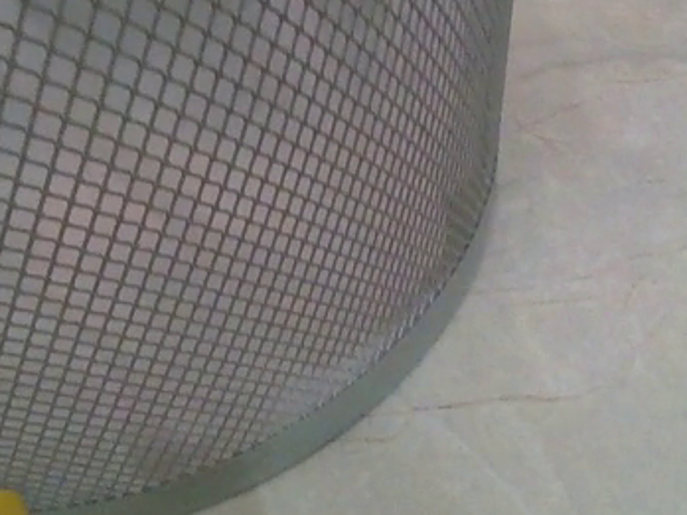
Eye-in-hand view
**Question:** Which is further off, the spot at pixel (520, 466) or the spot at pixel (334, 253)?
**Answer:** spot at pixel (520, 466)

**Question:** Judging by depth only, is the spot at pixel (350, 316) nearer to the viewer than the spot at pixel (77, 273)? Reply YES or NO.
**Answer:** NO

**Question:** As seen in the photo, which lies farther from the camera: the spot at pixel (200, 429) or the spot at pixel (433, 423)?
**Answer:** spot at pixel (433, 423)

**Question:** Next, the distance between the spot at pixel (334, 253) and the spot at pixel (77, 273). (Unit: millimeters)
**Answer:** 44

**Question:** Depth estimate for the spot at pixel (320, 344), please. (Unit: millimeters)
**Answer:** 149

